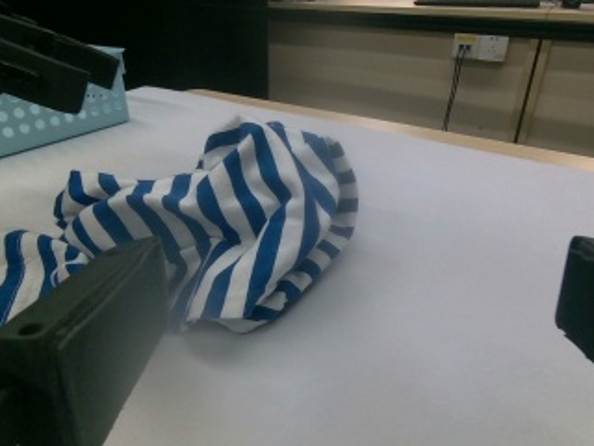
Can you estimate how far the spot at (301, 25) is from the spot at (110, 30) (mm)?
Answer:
784mm.
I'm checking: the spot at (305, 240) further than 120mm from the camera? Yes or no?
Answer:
Yes.
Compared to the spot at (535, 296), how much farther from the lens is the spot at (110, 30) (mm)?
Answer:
749mm.
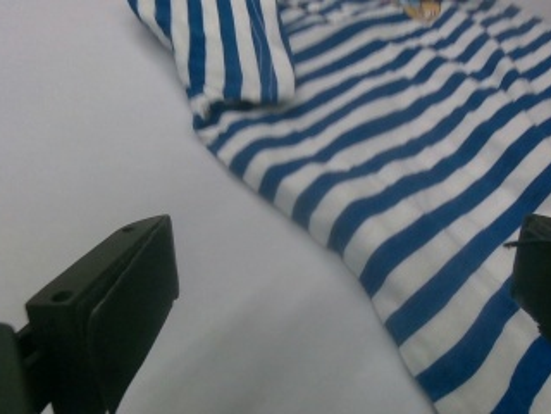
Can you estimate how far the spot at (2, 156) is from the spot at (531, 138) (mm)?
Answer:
244mm.
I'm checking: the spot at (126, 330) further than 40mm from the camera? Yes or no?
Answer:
Yes.
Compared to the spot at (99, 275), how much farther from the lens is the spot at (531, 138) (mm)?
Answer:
99mm.
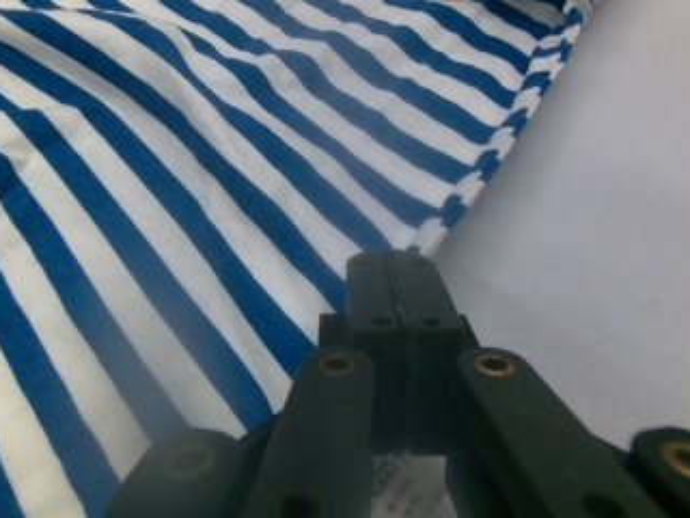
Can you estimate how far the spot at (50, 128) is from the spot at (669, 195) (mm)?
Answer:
196mm.
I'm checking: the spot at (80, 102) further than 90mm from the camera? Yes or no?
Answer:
Yes.
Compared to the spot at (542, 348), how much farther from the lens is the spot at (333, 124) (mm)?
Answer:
43mm.
